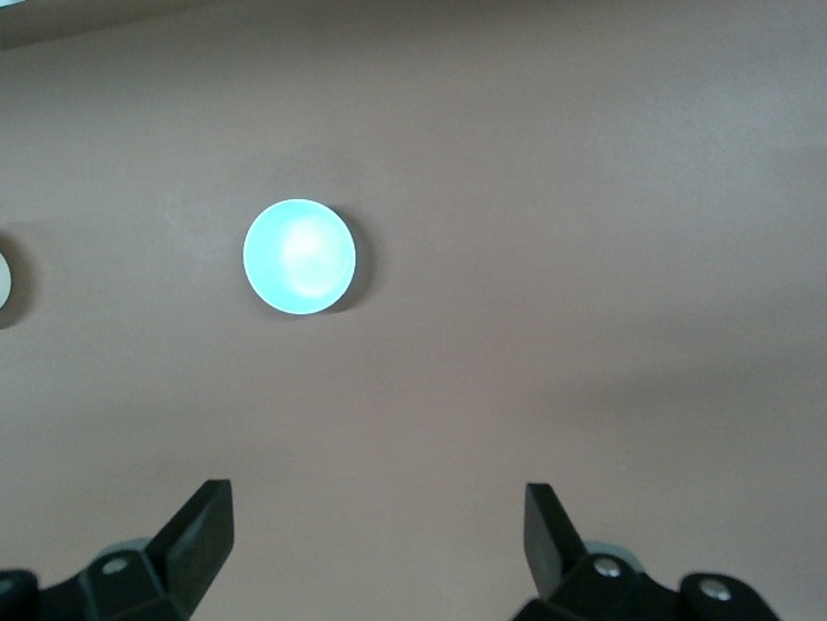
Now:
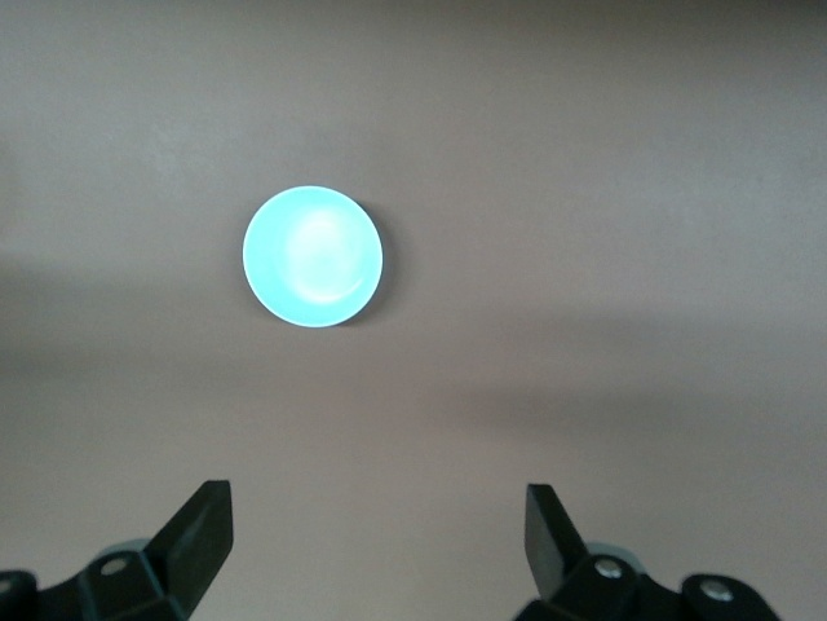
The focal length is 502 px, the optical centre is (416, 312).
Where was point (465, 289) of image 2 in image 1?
[432, 255]
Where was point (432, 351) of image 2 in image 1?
[417, 314]
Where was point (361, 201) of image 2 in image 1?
[331, 205]
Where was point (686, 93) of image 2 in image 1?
[571, 48]
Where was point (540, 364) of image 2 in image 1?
[512, 303]
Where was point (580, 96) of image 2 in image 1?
[484, 75]
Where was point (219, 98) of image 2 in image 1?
[202, 154]
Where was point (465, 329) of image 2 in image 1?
[441, 289]
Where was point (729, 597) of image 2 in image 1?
on the gripper
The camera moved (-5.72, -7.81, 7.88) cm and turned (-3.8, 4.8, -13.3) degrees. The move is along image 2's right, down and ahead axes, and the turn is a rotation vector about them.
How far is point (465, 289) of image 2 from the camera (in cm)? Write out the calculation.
Same point in image 1: (432, 255)
Lens distortion: small
With the camera's turn undone = (432, 255) rotated by (3.8, -4.8, 13.3) degrees = (407, 222)
Parallax in y = 222 - 289 = -67 px
Pixels from centre = 222 - 312 = -90 px
Depth = (focal length × move down - pixels from centre × move ahead) / parallax = (502 × (-7.81) - (-90) × 7.88) / (-67) = (-3920.62 - (-709.2)) / (-67) = -3211.42 / (-67) = 47.9 cm
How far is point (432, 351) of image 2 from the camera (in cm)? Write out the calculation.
Same point in image 1: (417, 314)
Lens distortion: small
With the camera's turn undone = (417, 314) rotated by (3.8, -4.8, 13.3) degrees = (379, 276)
Parallax in y = 276 - 351 = -75 px
Pixels from centre = 276 - 312 = -36 px
Depth = (focal length × move down - pixels from centre × move ahead) / parallax = (502 × (-7.81) - (-36) × 7.88) / (-75) = (-3920.62 - (-283.68)) / (-75) = -3636.94 / (-75) = 48.5 cm
